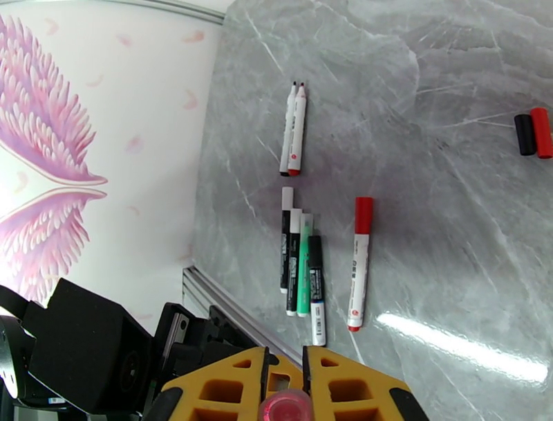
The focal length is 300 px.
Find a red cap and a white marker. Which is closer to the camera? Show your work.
Red cap: at (363, 203), depth: about 29.1 cm
White marker: at (290, 101), depth: about 38.9 cm
Comparison: 29.1 < 38.9
Closer: red cap
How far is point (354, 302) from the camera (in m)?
0.291
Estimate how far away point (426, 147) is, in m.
0.246
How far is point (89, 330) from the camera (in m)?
0.070
